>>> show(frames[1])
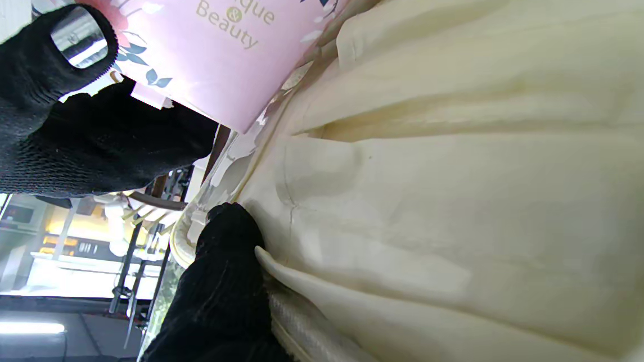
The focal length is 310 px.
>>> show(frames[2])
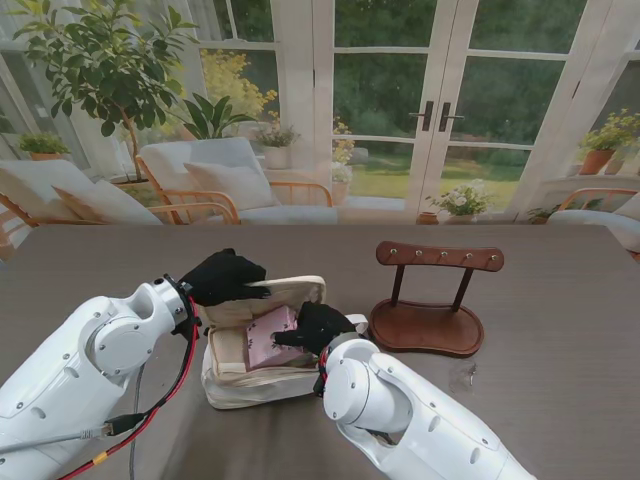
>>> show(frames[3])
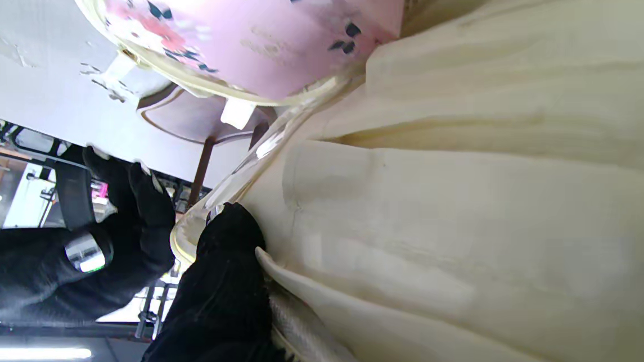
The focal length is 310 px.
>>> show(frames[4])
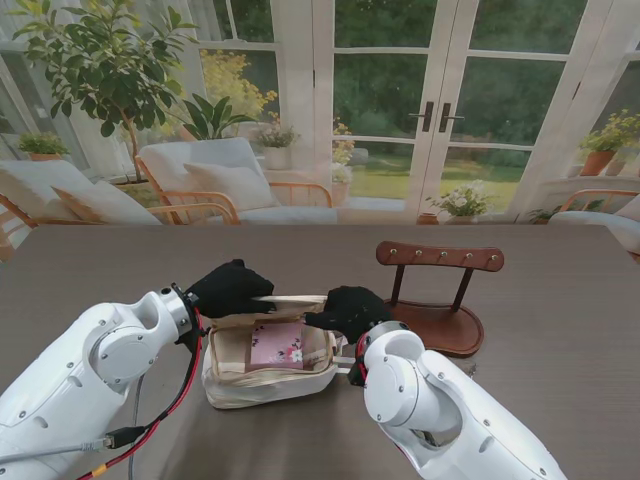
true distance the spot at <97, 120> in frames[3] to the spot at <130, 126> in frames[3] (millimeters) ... 59
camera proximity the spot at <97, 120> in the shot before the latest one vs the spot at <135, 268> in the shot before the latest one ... spot at <135, 268> in the shot before the latest one
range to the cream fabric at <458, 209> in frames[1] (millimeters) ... 67
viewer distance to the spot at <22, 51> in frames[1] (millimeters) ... 87
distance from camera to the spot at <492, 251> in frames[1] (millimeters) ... 63
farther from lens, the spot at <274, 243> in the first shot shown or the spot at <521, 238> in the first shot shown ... spot at <274, 243> in the first shot shown
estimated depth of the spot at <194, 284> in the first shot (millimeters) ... 68
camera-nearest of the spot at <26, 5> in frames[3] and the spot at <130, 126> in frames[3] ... spot at <26, 5> in frames[3]
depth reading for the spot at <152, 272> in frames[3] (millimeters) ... 196
